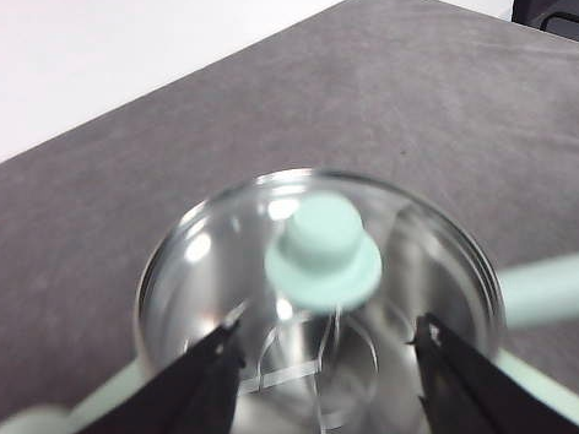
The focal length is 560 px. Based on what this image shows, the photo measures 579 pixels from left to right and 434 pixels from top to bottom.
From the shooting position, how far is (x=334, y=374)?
0.915 ft

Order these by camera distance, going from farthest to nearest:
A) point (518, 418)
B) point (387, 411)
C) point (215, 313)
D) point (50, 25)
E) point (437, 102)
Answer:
point (437, 102) > point (50, 25) > point (215, 313) > point (387, 411) > point (518, 418)

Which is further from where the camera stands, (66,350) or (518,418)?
(66,350)

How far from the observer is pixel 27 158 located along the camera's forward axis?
1.848 ft

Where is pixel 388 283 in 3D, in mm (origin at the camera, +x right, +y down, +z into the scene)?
(53, 36, 298)

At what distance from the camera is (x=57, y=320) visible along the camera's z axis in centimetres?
41.9

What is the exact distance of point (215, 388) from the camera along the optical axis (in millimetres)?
102

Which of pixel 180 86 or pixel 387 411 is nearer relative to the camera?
pixel 387 411

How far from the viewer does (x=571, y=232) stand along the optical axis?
0.471 metres

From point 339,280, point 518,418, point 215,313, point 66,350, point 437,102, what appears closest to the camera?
point 518,418

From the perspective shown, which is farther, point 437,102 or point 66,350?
point 437,102

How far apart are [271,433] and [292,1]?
0.650m

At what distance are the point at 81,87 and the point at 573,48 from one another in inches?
24.19

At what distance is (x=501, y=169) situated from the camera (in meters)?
0.536

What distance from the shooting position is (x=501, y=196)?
0.507 meters

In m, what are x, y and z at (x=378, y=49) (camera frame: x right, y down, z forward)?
(0.118, -0.222, 0.726)

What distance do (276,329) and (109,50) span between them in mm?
418

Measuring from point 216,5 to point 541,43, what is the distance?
1.426ft

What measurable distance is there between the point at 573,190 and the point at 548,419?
0.494m

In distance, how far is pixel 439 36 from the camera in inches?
29.59

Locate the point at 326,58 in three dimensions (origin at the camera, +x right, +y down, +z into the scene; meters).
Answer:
(0.048, -0.205, 0.710)

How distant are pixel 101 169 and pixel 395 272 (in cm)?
35.4

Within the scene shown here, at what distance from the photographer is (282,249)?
23.3 centimetres
